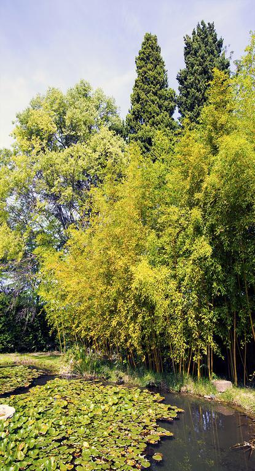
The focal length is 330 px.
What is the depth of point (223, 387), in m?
4.91
